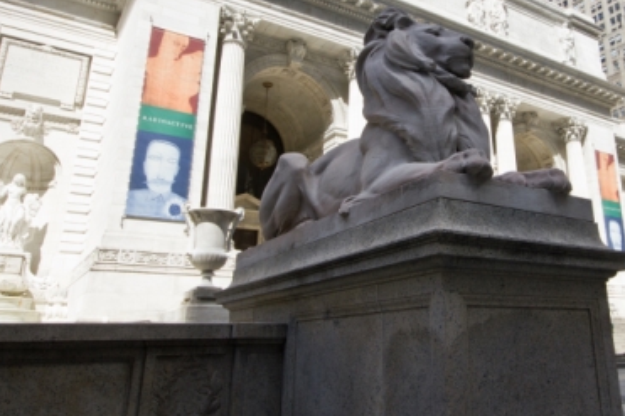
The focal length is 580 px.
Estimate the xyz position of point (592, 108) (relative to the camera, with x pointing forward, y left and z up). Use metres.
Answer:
(28.01, -14.50, 5.09)

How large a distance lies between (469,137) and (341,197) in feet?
3.58

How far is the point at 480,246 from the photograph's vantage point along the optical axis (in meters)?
2.62

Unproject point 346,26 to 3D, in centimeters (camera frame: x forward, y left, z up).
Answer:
(2135, -127, 685)

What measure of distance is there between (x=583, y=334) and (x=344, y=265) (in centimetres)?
133

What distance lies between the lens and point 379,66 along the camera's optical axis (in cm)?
383

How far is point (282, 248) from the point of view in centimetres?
432

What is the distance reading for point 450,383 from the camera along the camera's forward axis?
2.51 meters

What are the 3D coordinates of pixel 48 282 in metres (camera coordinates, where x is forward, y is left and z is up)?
(17.67, 7.05, -1.90)

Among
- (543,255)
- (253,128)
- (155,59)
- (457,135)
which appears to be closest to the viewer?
(543,255)

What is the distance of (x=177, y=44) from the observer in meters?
17.7

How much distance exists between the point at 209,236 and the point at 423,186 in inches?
351

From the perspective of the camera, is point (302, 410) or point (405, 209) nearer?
point (405, 209)

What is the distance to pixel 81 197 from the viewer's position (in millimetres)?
18885

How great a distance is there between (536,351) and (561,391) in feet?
0.87

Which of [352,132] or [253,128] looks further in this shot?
[253,128]

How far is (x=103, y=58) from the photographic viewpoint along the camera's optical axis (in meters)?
20.6

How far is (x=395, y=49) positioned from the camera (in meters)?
3.78

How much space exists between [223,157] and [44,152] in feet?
18.3

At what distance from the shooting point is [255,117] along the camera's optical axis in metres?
25.7

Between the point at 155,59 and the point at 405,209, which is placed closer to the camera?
the point at 405,209

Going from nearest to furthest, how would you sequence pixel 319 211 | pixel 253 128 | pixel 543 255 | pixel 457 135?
pixel 543 255 < pixel 457 135 < pixel 319 211 < pixel 253 128

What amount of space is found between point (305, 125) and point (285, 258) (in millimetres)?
20841
